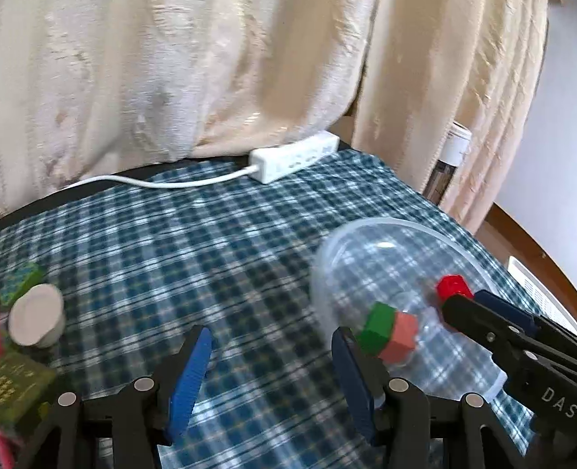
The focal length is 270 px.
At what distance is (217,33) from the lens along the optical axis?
0.272m

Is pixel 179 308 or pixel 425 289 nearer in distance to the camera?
pixel 179 308

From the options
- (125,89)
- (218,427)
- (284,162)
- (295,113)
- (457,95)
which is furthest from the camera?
(457,95)

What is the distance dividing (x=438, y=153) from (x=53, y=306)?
69.5cm

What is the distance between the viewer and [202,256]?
0.267 metres

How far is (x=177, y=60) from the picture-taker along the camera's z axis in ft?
0.807

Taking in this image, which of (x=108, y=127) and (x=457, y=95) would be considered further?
(x=457, y=95)

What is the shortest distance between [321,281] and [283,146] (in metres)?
0.244

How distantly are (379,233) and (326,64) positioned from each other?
0.761 ft

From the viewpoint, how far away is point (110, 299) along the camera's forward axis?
20.8 centimetres

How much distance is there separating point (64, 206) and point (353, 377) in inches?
16.35

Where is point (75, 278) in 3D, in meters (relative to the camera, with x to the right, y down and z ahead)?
(-0.217, 0.040, 0.215)

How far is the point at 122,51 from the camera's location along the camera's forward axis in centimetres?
21.9

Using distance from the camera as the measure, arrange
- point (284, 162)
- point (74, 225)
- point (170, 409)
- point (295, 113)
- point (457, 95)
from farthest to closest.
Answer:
point (457, 95) → point (284, 162) → point (295, 113) → point (74, 225) → point (170, 409)

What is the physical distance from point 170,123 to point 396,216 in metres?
0.333

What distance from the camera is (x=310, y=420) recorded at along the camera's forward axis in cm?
16.1

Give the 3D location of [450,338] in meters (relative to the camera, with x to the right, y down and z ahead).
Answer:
(0.169, 0.101, 0.230)

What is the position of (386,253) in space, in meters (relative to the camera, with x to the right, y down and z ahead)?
(0.117, 0.021, 0.311)

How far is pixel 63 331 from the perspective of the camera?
17.1 centimetres

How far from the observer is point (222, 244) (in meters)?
0.283

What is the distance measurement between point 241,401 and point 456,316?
153mm

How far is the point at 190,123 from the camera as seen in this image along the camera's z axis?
0.327 metres

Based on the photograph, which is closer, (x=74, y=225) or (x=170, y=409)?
(x=170, y=409)
